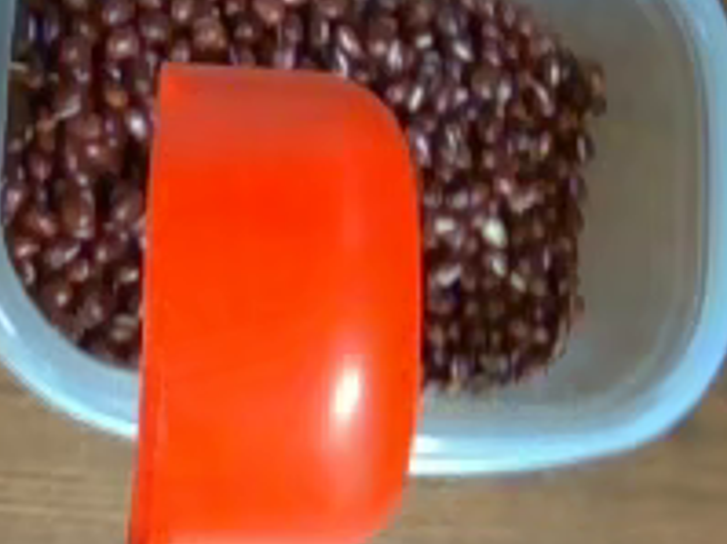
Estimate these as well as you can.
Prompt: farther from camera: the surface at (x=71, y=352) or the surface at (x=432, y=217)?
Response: The surface at (x=432, y=217)

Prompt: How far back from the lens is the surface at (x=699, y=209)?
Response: 260 mm

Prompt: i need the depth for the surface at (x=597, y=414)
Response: 243 mm

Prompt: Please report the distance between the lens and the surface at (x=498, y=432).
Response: 230 mm

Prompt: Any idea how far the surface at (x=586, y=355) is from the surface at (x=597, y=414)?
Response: 28 mm

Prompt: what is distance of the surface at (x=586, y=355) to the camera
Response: 269 mm

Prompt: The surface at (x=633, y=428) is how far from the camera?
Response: 245 mm

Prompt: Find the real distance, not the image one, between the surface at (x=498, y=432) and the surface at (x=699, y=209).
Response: 68 mm

